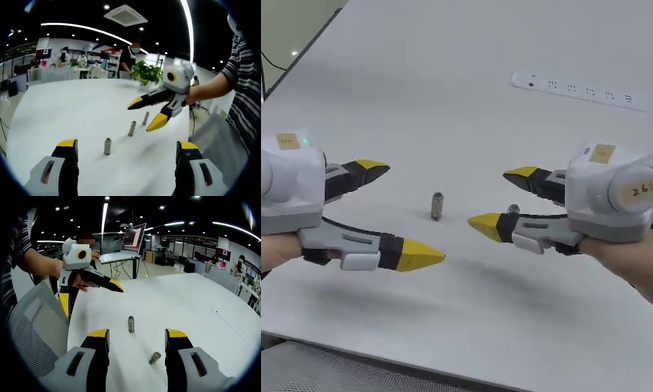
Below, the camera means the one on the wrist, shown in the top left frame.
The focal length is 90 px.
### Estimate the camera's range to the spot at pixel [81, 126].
25.9 cm.

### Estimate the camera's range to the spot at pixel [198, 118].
237.0 cm.

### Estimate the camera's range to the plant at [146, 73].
87.1 cm.

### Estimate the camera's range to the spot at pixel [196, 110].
309.2 cm.

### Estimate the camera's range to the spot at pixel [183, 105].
19.4 cm.

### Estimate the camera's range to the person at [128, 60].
141.1 cm.

